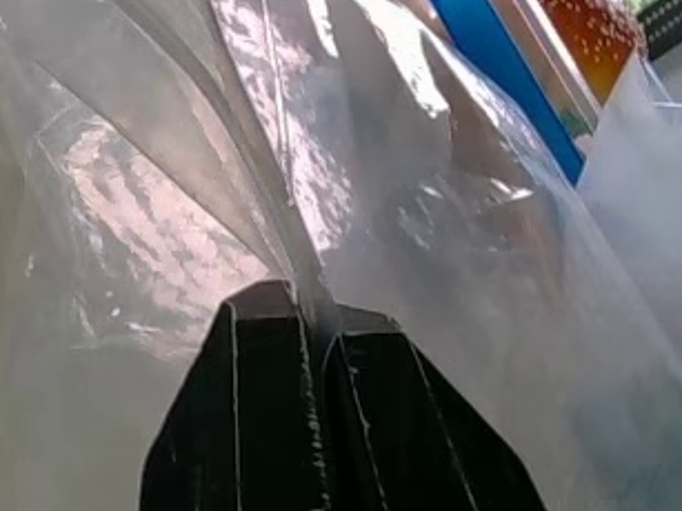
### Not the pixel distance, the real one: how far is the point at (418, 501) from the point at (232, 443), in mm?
15

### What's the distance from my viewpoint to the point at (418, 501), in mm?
66

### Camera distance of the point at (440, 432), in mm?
73

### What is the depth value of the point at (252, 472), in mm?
66

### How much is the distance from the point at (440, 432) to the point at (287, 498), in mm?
15

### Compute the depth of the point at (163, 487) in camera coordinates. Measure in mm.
66

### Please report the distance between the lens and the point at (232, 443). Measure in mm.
69

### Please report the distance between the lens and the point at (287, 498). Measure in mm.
64

